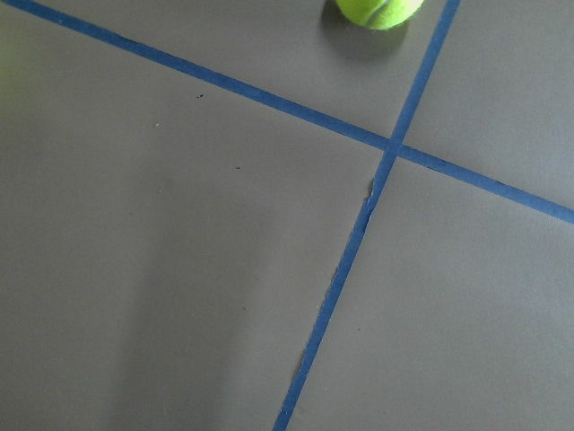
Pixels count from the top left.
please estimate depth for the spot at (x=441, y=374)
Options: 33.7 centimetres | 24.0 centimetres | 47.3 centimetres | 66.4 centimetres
33.7 centimetres
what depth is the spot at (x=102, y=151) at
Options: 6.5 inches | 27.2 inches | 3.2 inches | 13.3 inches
13.3 inches
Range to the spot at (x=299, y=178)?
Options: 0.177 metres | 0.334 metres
0.334 metres
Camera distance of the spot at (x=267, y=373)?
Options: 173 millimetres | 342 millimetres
342 millimetres
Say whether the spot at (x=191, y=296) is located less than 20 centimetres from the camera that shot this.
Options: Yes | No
No
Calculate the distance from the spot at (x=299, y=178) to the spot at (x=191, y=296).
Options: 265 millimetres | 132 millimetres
132 millimetres
